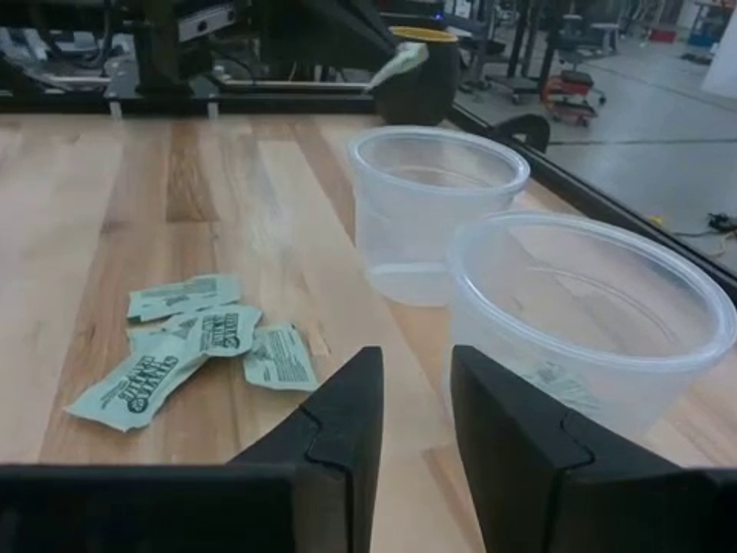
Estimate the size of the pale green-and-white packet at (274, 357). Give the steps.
Actual span ≈ 3.3 cm
Endpoints: (244, 357), (309, 357)
Span in the image = 309 - 244 = 65 px
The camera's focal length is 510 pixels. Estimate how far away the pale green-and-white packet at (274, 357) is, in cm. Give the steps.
Distance = focal length · actual span / span in the image = 510 · 3.3 / 65 = 25.9 cm
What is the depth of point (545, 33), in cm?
379.8
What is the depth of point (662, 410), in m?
0.178
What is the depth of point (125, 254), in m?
0.340
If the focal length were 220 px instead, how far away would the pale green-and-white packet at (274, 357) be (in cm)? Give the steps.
Distance = focal length · actual span / span in the image = 220 · 3.3 / 65 = 11.2 cm
